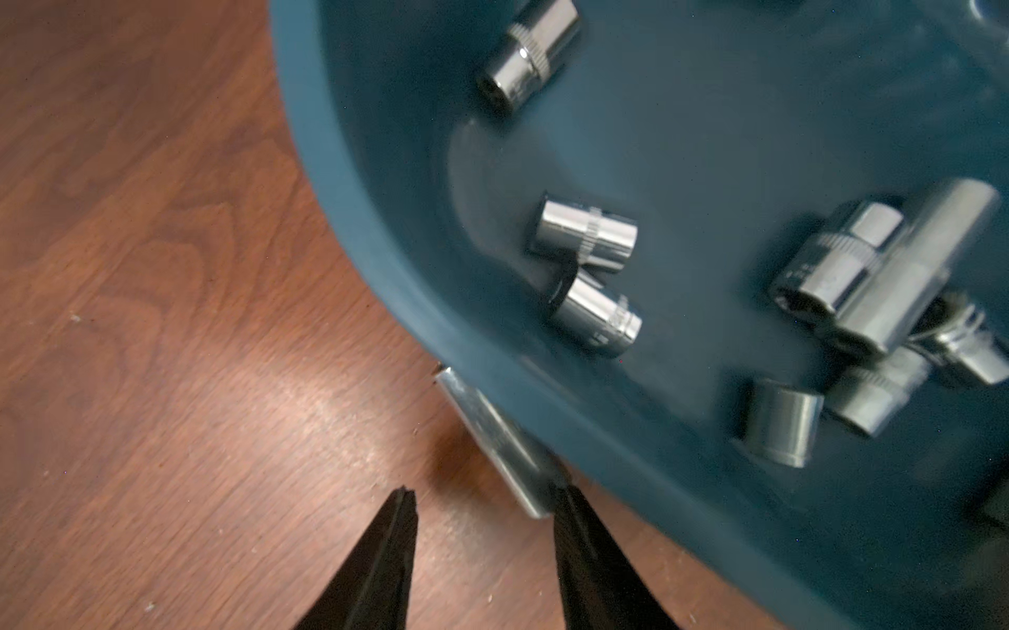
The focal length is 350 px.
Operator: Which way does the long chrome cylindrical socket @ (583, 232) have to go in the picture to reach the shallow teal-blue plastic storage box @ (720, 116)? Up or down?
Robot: up
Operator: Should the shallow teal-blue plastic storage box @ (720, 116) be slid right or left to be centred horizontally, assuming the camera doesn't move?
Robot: left
